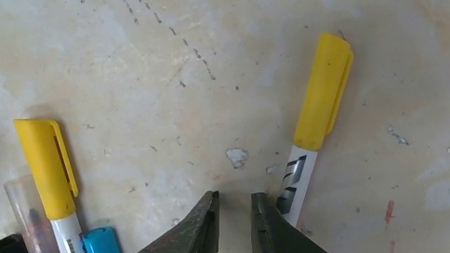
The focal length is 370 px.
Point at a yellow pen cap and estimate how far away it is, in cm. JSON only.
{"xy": [39, 135], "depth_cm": 13.9}
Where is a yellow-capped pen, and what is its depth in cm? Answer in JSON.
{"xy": [333, 60], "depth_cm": 12.9}
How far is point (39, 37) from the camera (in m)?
0.14
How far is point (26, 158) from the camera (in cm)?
14.2
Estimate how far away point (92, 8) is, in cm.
13.7
